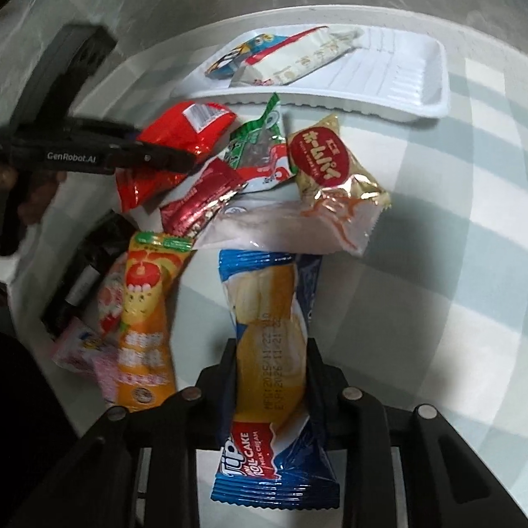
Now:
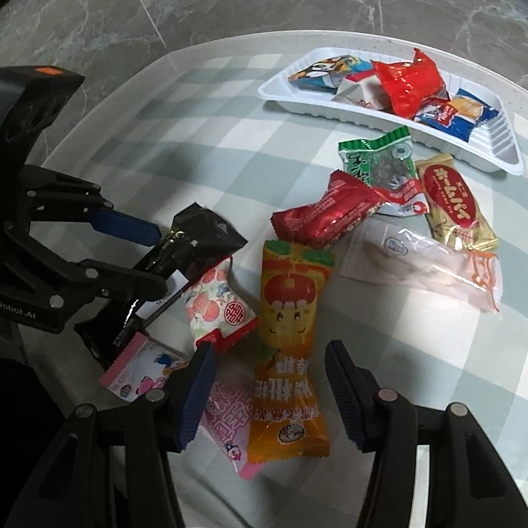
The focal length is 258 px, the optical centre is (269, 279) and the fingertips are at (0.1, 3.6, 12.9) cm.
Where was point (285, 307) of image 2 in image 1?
[135, 291]
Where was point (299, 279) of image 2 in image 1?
[148, 266]
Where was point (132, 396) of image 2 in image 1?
[65, 365]
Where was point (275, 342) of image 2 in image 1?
[127, 319]
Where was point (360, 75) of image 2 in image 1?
[263, 54]
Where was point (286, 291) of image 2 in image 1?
[137, 277]
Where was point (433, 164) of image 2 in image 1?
[309, 126]
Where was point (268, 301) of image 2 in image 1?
[127, 286]
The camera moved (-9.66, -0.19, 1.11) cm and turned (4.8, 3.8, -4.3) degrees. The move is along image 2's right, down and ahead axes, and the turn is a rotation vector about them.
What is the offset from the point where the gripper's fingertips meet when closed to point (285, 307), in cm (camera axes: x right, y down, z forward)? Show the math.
In image 1: (135, 291)
Lens distortion: too large to triangulate
Depth: about 12.4 cm
Right of the camera = (x - centre x) * depth / focal length = (285 - 269) * 12.4 / 258 = 0.8 cm
Down from the camera = (y - centre y) * depth / focal length = (307 - 279) * 12.4 / 258 = 1.3 cm
From the fingertips = (right, down, depth) - fingertips = (0.8, 1.3, 12.4) - (0.1, 3.6, 12.9) = (0.7, -2.3, -0.5) cm
Between the fingers? no
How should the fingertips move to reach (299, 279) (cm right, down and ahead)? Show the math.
In image 1: (148, 266)
Lens distortion: small
With the camera's turn undone = (148, 266) rotated by (-4.8, -3.8, 4.3) degrees = (127, 278)
Shift in x = 127 - 299 = -172 px
Pixels from centre = 127 - 269 = -142 px
Depth = (focal length * move right - pixels from centre * move ahead) / shift = (258 * (-9.66) - (-142) * 1.11) / (-172) = (-2492.28 - (-157.62)) / (-172) = -2334.66 / (-172) = 13.6 cm
Right of the camera = (x - centre x) * depth / focal length = (299 - 269) * 13.6 / 258 = 1.6 cm
Down from the camera = (y - centre y) * depth / focal length = (279 - 279) * 13.6 / 258 = 0.0 cm
From the fingertips = (right, down, depth) - fingertips = (1.6, 0.0, 13.6) - (0.1, 3.6, 12.9) = (1.5, -3.6, 0.7) cm
Between the fingers? no
